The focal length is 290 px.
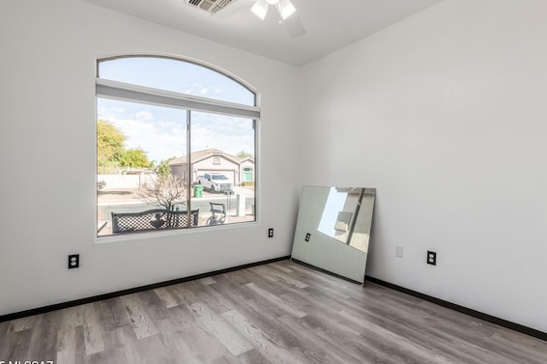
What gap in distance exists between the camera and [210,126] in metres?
3.60

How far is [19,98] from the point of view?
2.45 metres

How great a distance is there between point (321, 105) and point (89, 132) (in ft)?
9.09

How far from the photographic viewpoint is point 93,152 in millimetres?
2769

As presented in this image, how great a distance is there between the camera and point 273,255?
161 inches

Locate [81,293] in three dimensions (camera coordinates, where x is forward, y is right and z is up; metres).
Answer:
(2.73, -1.78, -1.03)

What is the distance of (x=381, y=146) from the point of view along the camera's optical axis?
3.23m

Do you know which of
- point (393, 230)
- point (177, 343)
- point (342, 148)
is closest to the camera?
point (177, 343)

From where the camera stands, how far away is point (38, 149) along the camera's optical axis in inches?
99.5

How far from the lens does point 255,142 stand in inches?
157

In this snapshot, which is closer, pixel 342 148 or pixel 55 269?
pixel 55 269

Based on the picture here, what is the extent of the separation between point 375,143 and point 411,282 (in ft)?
5.03

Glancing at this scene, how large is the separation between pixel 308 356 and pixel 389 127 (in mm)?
2376

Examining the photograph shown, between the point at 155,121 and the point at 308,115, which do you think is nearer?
the point at 155,121

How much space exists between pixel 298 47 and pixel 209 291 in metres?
3.08

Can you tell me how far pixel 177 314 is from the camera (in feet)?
8.35

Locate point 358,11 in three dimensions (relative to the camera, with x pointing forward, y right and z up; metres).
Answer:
(2.79, 0.83, 1.68)

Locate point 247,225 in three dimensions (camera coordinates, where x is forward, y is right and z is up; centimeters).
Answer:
(385, -34, -58)

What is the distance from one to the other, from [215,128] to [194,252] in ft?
5.01

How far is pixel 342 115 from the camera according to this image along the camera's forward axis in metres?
3.68

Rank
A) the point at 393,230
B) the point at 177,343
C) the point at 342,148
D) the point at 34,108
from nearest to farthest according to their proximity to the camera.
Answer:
the point at 177,343 < the point at 34,108 < the point at 393,230 < the point at 342,148

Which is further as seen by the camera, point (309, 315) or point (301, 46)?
point (301, 46)

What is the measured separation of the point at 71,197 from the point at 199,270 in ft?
5.02
